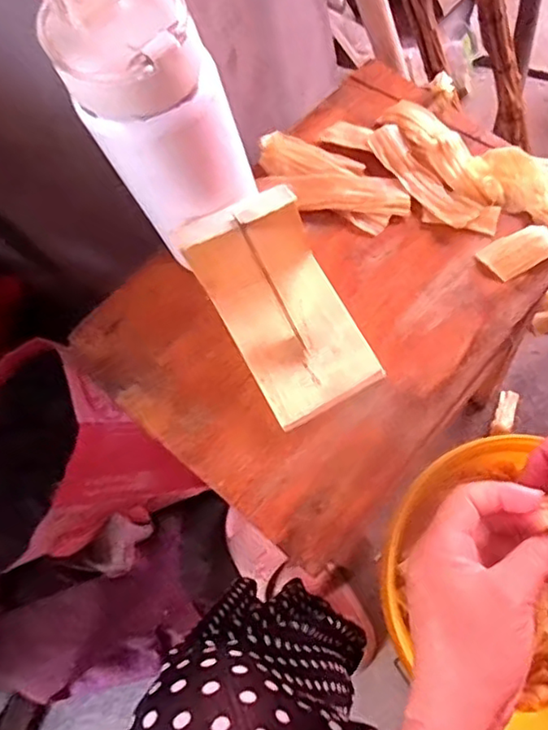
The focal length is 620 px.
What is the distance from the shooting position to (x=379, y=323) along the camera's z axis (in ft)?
1.39

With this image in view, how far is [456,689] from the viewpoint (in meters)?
0.27

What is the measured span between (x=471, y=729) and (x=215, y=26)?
442 mm

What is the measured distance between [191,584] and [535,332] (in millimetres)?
547

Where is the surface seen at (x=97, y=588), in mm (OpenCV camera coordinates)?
(-161, 223, 682)

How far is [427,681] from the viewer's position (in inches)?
11.06

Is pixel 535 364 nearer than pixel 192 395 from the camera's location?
No

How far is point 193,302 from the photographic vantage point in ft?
1.50

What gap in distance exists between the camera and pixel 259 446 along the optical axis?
413 millimetres

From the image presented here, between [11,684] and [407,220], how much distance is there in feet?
2.15

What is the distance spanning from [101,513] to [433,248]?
0.43 metres

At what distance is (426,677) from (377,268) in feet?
0.88

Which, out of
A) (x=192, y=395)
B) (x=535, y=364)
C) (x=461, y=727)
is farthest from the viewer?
(x=535, y=364)

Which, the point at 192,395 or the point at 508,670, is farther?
the point at 192,395

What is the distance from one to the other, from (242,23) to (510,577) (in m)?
0.42

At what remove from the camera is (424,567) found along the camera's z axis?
11.77 inches

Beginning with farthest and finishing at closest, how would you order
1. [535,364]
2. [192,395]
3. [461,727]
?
1. [535,364]
2. [192,395]
3. [461,727]

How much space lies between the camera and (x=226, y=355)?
441 millimetres

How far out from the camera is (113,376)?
0.45m

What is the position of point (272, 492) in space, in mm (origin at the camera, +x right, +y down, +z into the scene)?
(6, 79, 401)

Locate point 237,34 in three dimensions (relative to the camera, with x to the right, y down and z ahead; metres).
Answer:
(-0.019, -0.242, 0.458)

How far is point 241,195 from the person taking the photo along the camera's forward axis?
15.44 inches
